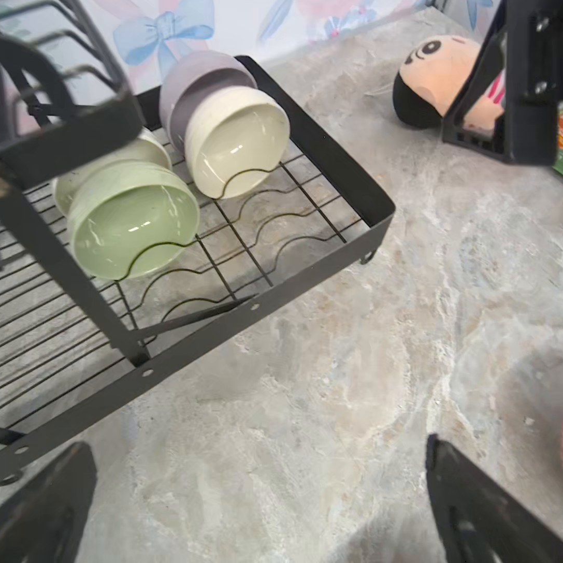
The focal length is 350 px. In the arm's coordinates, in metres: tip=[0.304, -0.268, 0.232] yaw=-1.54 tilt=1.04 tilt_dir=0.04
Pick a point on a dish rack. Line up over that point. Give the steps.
Dish rack: at (203, 336)
Where the gripper would land: (269, 482)
Gap right in the image ≈ -0.050 m
Gap up in the image ≈ 0.091 m
Image right, in the arm's axes = (cos(yaw), sin(yaw)) = (cos(-1.54), sin(-1.54)) = (0.031, -1.000)
Image up, in the arm's axes = (-sin(yaw), cos(yaw)) = (1.000, 0.031)
Move = gap right × image right + gap up × image up = -0.050 × (0.031, -1.000) + 0.091 × (1.000, 0.031) = (0.089, 0.053) m
Target = tip + move = (0.304, -0.268) + (0.089, 0.053) = (0.393, -0.215) m
Distance to move = √(0.089² + 0.053²) = 0.104 m
Already lined up (within 0.02 m)? 0.104 ≥ 0.02, so no
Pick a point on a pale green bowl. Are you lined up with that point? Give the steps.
Pale green bowl: at (130, 227)
Where the gripper would land: (269, 482)
Gap right in the image ≈ -0.135 m
Gap up in the image ≈ 0.203 m
Image right, in the arm's axes = (cos(yaw), sin(yaw)) = (cos(-1.54), sin(-1.54)) = (0.031, -1.000)
Image up, in the arm's axes = (-sin(yaw), cos(yaw)) = (1.000, 0.031)
Move = gap right × image right + gap up × image up = -0.135 × (0.031, -1.000) + 0.203 × (1.000, 0.031) = (0.199, 0.141) m
Target = tip + move = (0.304, -0.268) + (0.199, 0.141) = (0.503, -0.127) m
Distance to move = √(0.199² + 0.141²) = 0.244 m
Lined up (within 0.02 m)? 0.244 ≥ 0.02, so no
